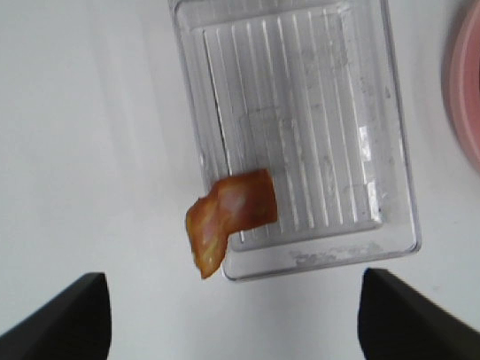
**Question:** In 3D, how far are the fingertips from the draped bacon near (230, 211)?
**Answer:** roughly 205mm

